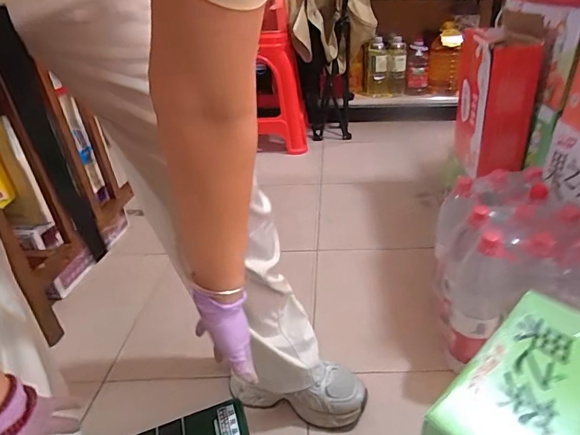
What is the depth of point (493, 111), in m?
1.026
